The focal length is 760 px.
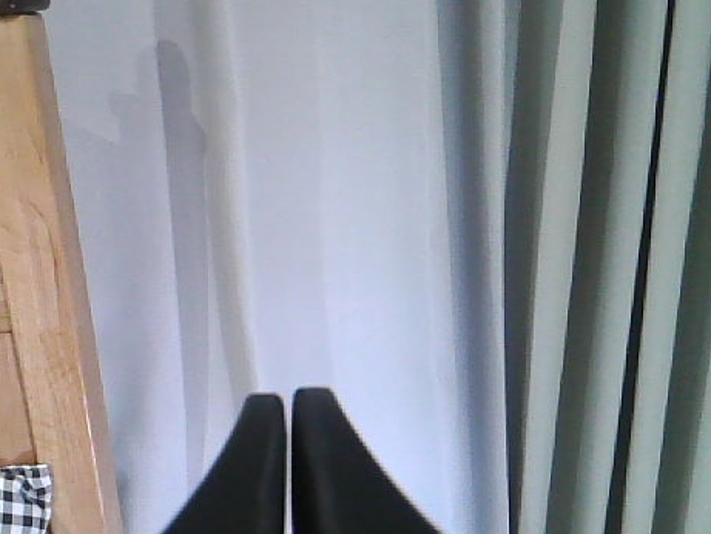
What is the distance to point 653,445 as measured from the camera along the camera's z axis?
104.9 cm

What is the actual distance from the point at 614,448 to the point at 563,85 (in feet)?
1.602

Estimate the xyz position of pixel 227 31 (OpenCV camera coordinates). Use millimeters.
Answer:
(-123, -228, 731)

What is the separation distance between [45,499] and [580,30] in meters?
0.754

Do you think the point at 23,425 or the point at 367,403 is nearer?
the point at 23,425

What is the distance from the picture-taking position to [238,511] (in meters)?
0.083

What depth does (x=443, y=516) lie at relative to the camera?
0.915 m

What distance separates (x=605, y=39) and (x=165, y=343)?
613 mm

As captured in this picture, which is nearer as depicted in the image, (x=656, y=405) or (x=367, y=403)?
(x=367, y=403)

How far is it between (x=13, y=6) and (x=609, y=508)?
974 millimetres

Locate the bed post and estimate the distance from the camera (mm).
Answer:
(39, 270), 689 mm

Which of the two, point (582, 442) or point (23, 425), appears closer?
point (23, 425)

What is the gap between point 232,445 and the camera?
97 mm

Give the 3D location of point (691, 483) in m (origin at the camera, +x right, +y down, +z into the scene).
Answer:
(0.452, 0.293, 1.101)

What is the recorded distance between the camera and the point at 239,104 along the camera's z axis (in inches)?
29.54

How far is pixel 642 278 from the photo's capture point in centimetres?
98.8

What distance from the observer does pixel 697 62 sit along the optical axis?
0.892 meters

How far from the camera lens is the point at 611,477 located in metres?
1.094
